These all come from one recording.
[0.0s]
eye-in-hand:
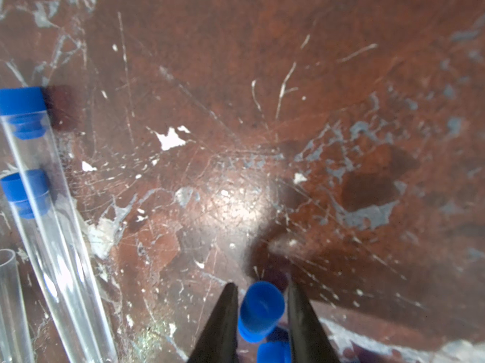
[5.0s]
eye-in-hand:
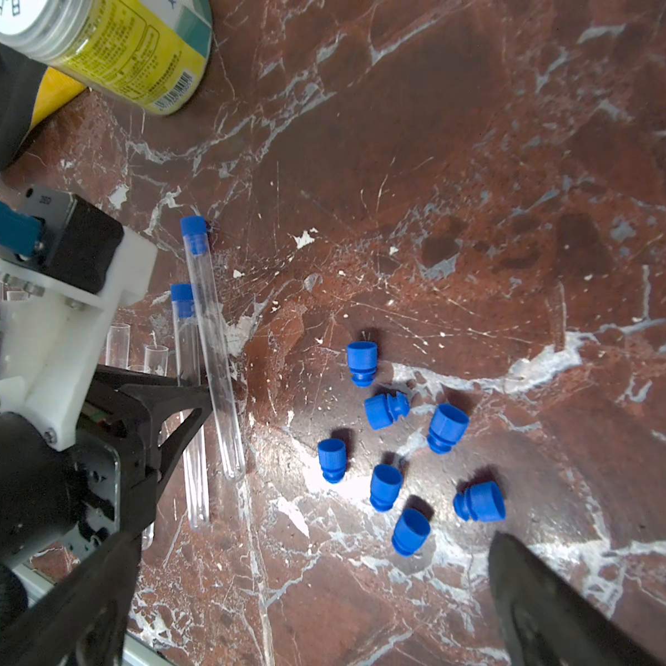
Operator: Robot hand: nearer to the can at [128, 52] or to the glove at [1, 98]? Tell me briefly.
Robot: The can sits closer.
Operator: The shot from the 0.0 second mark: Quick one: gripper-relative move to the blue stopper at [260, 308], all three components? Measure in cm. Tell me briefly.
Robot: 0.1 cm left, 0.6 cm down and 0.2 cm back, gripper frame.
